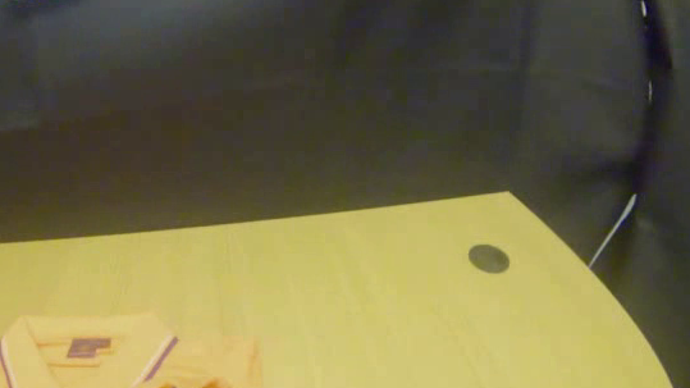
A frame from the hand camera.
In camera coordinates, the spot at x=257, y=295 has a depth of 401 millimeters.
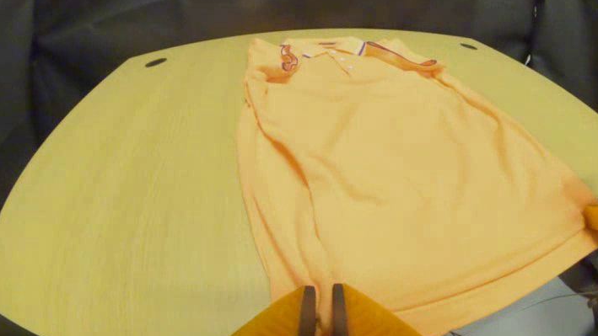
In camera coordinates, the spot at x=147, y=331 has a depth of 129 millimeters.
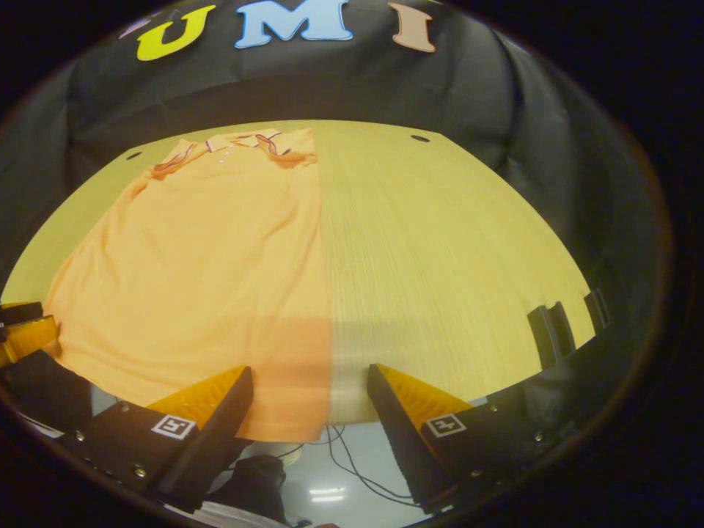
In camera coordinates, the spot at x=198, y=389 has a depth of 88 millimeters.
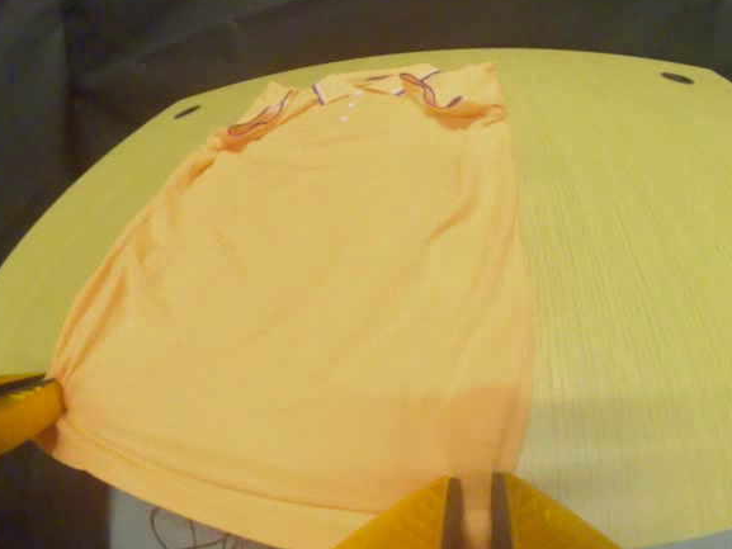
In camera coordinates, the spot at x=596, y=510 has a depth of 107 millimeters.
